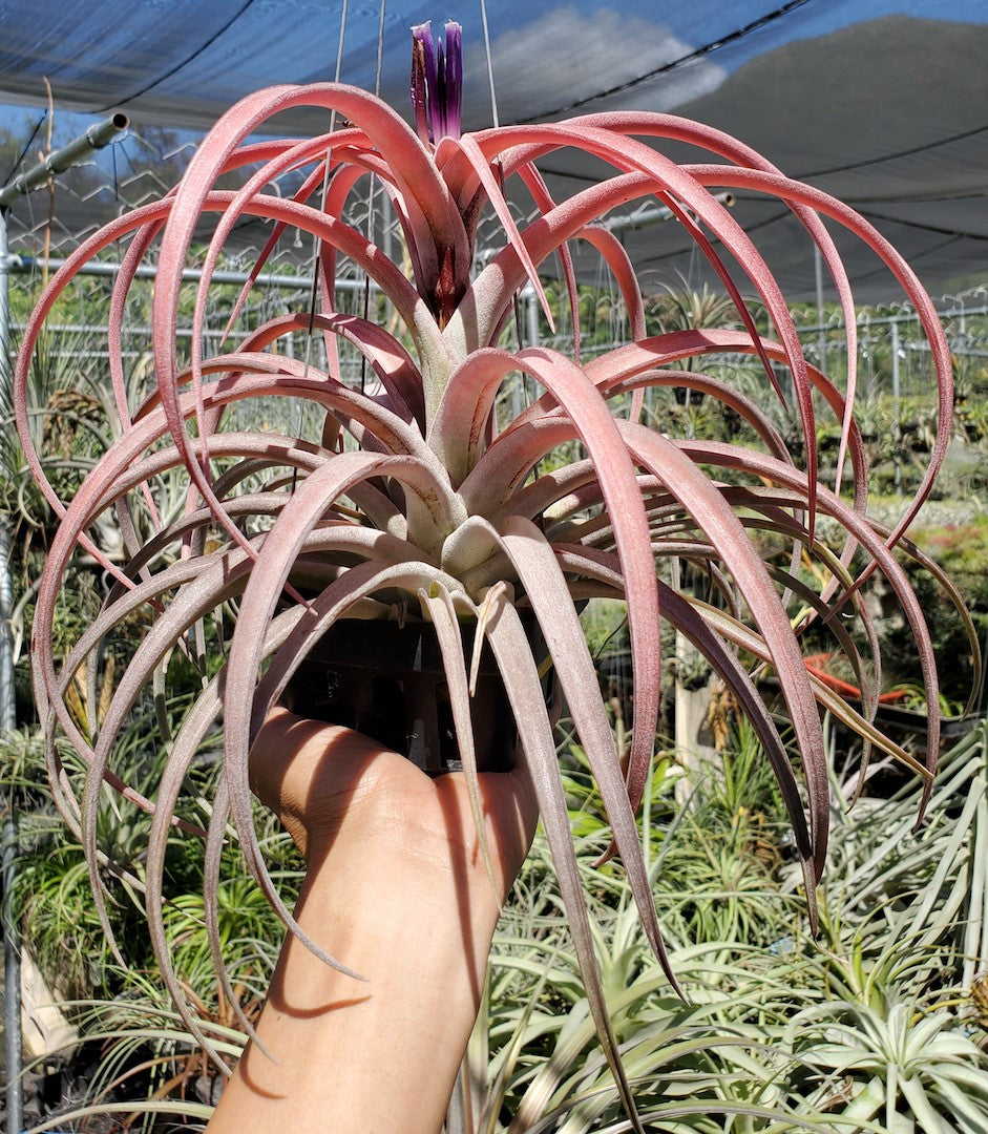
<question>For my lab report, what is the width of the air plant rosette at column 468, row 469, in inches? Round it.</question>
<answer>Probably around 12 in.</answer>
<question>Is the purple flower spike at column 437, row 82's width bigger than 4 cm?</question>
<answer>No</answer>
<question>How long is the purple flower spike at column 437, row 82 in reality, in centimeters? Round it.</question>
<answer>Best guess, 4 cm.</answer>
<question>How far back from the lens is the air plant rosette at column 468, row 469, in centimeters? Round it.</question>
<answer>It's roughly 52 cm from the lens.</answer>
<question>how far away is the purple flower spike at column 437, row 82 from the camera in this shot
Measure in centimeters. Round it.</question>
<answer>Roughly 54 cm.</answer>
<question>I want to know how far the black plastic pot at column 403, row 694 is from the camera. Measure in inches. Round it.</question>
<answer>It's about 21 in away.</answer>
